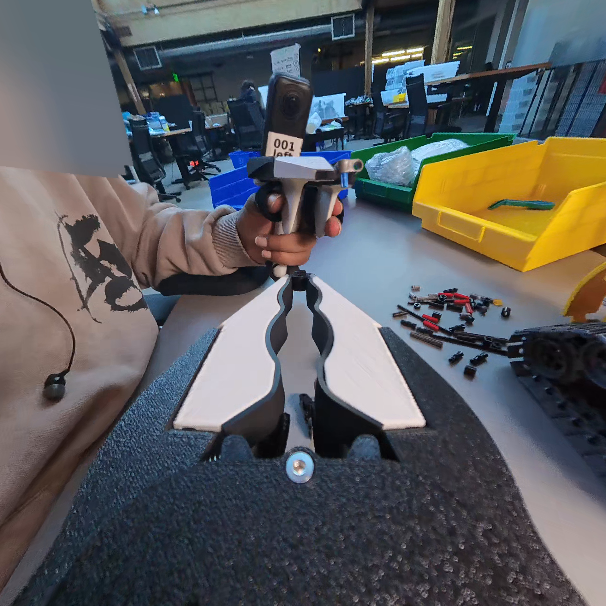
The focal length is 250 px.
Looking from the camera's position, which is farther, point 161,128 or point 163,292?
point 161,128

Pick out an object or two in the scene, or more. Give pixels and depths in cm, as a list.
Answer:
- connector [351,167]: 15.7 cm
- green bin [393,187]: 51.7 cm
- blue bin [229,187]: 58.3 cm

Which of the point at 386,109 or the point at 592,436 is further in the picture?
the point at 386,109

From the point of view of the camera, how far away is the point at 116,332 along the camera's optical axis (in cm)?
26.2

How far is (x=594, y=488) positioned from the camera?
151mm

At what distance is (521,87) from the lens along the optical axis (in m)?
4.354

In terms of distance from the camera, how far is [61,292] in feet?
0.722

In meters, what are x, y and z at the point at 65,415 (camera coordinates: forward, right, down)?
(0.188, -0.176, 0.083)

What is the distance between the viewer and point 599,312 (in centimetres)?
25.7

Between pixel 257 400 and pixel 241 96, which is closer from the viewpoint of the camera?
pixel 257 400

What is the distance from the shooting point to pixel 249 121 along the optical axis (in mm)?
3180

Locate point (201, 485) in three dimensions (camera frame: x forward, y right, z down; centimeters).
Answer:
(4.9, -1.9, 3.5)

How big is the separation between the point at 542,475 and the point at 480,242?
289mm

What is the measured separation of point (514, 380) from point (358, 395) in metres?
0.216

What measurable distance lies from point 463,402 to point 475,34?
25.618ft

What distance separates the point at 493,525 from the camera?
4.7 centimetres

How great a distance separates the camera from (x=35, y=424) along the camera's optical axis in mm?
174

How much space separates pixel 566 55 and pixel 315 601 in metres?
6.237
